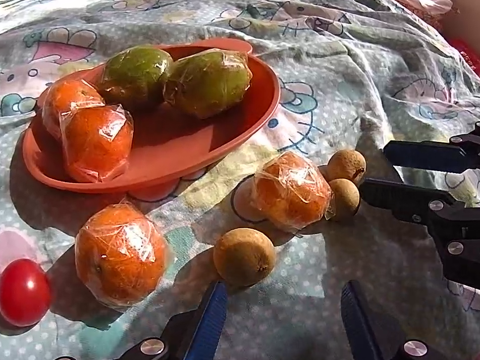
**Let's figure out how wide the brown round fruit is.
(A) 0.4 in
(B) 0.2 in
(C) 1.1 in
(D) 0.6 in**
(C) 1.1 in

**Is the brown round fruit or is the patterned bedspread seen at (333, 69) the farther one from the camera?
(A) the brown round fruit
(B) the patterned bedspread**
(B) the patterned bedspread

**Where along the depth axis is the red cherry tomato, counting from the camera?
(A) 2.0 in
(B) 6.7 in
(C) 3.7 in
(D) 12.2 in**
(C) 3.7 in

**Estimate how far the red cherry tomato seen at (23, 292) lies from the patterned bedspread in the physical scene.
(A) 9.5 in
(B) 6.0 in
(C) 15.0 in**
(A) 9.5 in

